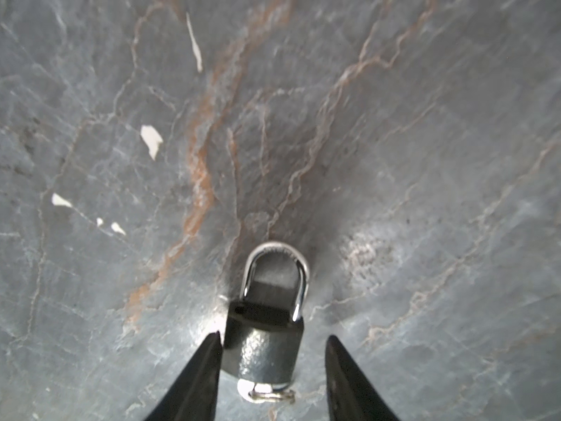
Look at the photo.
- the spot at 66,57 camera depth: 8 centimetres
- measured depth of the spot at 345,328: 11 centimetres
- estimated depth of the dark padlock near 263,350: 9 centimetres
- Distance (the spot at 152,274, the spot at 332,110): 10 centimetres
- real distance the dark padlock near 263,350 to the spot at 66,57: 12 centimetres
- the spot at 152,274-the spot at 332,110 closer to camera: The spot at 332,110
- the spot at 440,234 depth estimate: 9 centimetres
